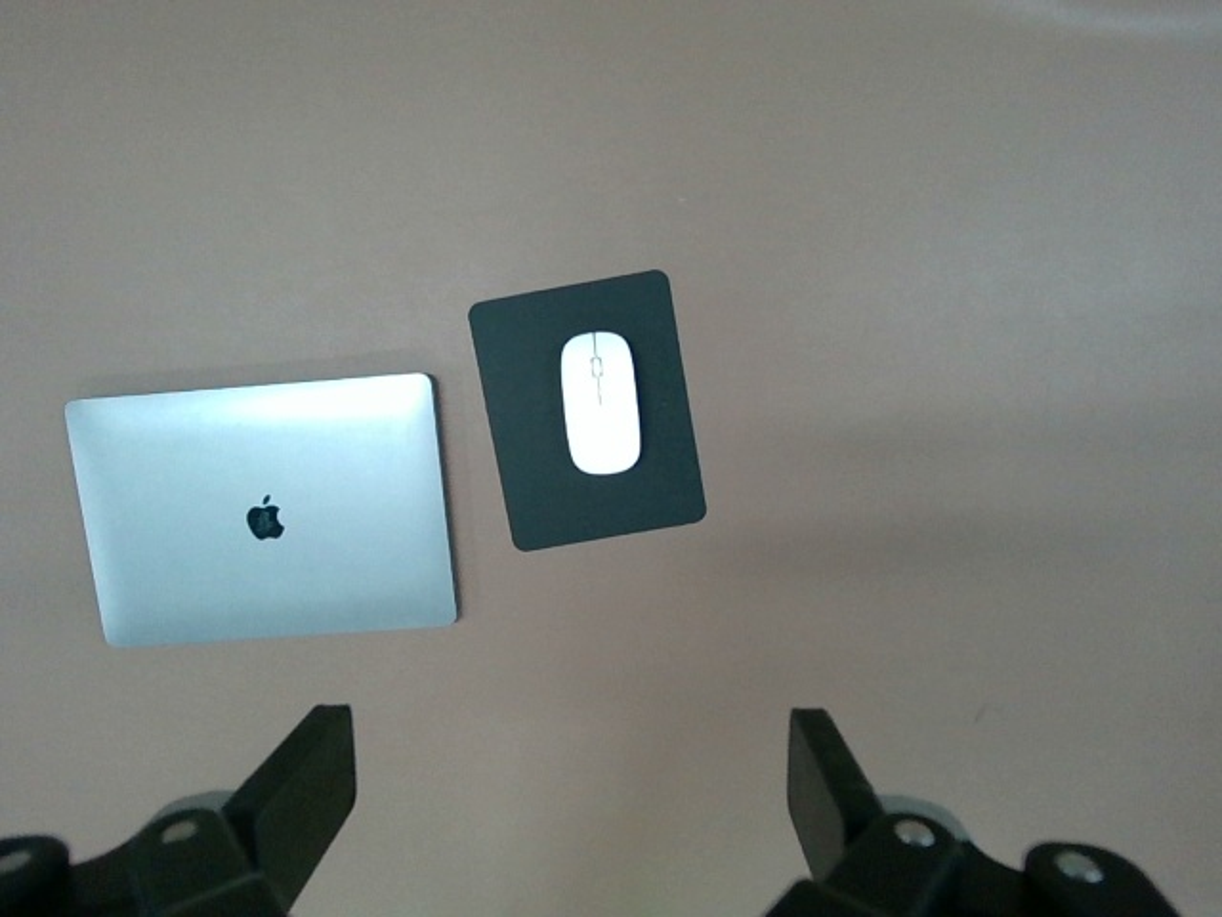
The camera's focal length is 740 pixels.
(1) Which is smaller in real life, the silver laptop or the mouse?
Solution: The mouse
(2) Which horizontal direction does the mouse take toward the silver laptop in this image, right or left?
Solution: Left
(3) Toward the silver laptop in the image: is the mouse moved up or down?
Solution: Down
